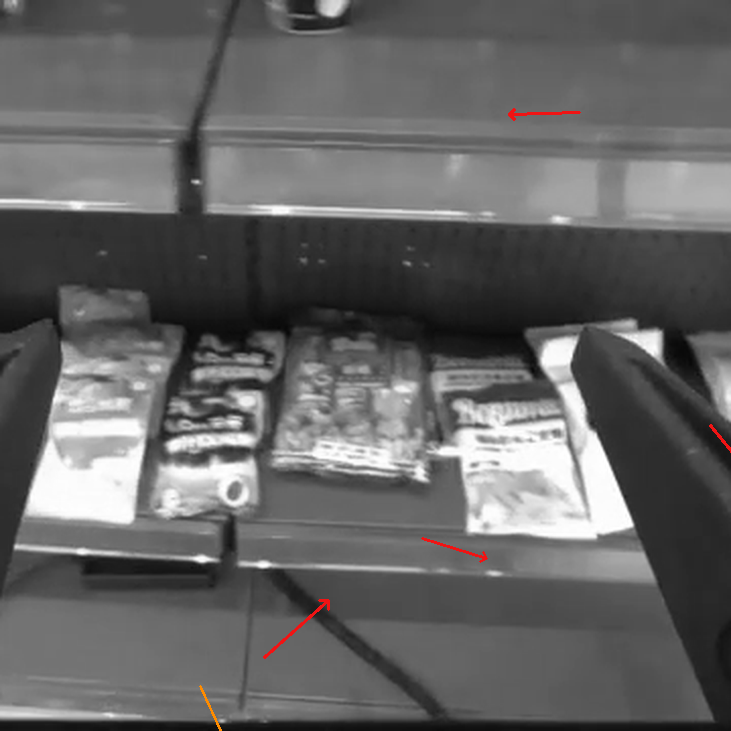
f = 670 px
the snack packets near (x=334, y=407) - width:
16.1 cm
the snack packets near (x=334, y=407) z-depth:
71.5 cm
